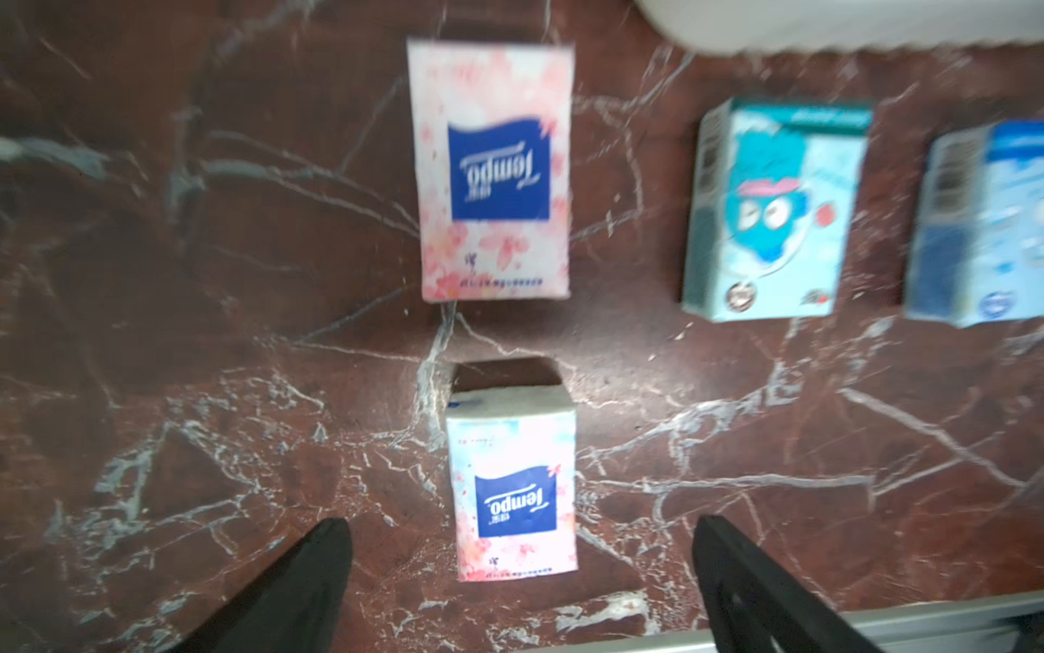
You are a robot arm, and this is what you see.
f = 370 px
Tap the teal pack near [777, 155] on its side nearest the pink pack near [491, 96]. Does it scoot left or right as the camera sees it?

right

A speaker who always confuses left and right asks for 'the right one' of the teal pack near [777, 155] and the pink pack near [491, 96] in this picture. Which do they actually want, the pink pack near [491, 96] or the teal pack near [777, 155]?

the pink pack

